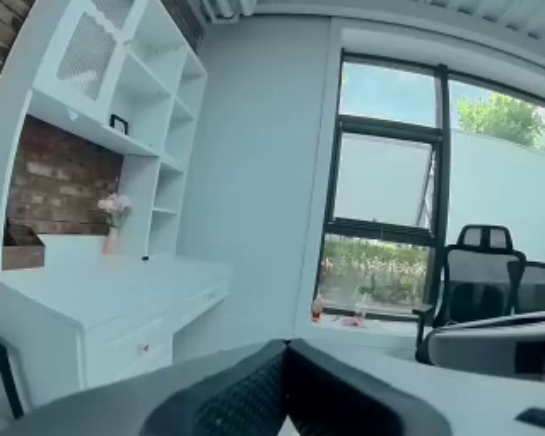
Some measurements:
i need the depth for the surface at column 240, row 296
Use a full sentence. The surface at column 240, row 296 sits 1.71 metres from the camera.
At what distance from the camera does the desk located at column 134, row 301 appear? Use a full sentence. Relative to the camera, the desk located at column 134, row 301 sits at a depth of 0.64 metres.
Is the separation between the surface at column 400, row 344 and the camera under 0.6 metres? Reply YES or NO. NO
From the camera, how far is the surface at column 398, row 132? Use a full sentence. The surface at column 398, row 132 appears at a camera distance of 1.92 metres.
